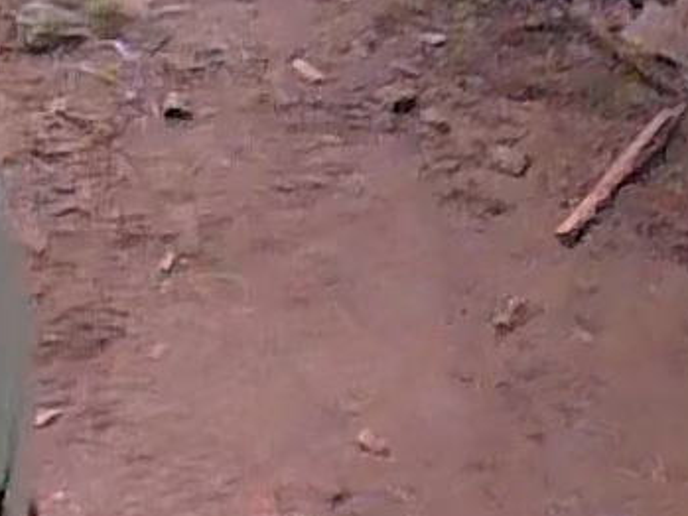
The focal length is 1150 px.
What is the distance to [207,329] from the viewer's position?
2.658 feet

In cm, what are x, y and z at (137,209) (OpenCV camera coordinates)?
(-15.8, -3.7, 86.8)

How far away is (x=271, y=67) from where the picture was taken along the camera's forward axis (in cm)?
94.6

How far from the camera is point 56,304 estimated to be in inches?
31.81

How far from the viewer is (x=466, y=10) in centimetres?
99.9

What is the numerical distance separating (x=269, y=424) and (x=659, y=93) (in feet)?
1.527

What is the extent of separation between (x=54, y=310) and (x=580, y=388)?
0.369 metres

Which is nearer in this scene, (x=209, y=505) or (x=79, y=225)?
(x=209, y=505)

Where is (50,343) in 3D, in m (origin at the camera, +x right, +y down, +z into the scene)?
(-0.204, 0.060, 0.791)

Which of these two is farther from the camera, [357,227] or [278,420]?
[357,227]

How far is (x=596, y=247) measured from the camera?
85.8 centimetres

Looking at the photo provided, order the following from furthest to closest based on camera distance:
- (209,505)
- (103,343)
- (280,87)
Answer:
(280,87), (103,343), (209,505)

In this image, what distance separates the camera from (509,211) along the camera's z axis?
87.5cm

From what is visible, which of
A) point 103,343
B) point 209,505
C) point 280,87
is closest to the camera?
point 209,505

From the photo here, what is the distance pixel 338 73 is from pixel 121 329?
11.74 inches

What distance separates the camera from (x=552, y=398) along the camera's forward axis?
31.06 inches

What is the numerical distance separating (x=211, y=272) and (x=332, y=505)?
0.206 m

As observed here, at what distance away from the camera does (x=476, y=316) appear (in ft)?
2.673

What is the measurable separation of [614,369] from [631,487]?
87 mm

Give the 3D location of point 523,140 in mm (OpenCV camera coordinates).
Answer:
(142, -93, 916)

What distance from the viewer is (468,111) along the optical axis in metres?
0.938

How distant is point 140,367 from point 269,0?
37.4 cm

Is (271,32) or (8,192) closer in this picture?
(8,192)
